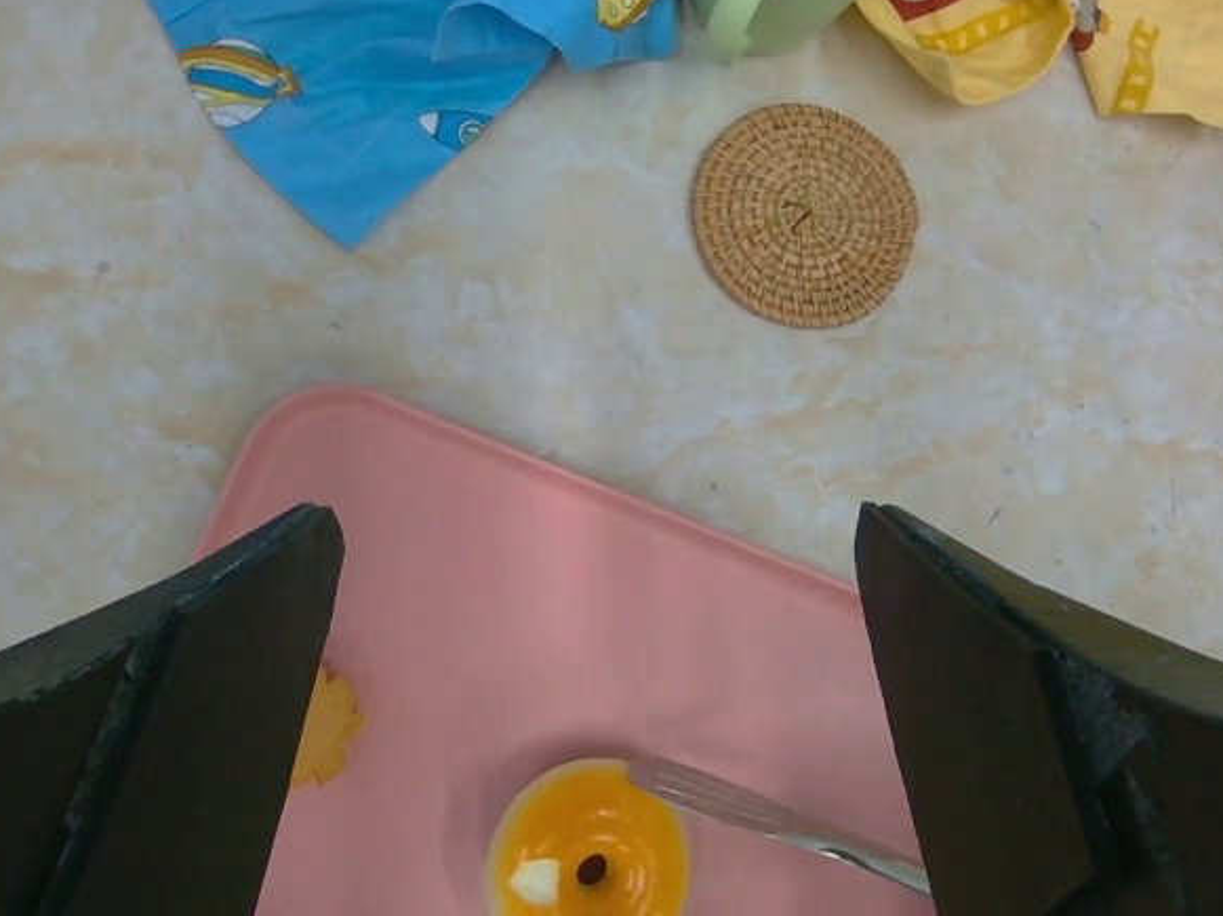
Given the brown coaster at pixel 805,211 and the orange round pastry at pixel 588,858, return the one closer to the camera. the orange round pastry
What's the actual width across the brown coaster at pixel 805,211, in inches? 3.8 inches
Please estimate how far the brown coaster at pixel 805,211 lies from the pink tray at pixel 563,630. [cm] 19.8 centimetres
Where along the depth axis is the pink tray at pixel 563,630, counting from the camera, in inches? 13.4 inches
